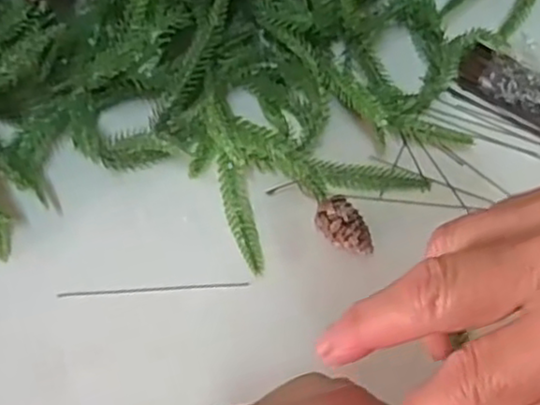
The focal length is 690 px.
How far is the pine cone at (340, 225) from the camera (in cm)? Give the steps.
Opposite edges: (321, 200), (369, 255)
True size ≈ 3.9 cm
Size in the image = √((369 - 321)² + (255 - 200)²) = 73 px
Depth = focal length × true size / size in the image = 690 × 3.9 / 73 = 36.9 cm
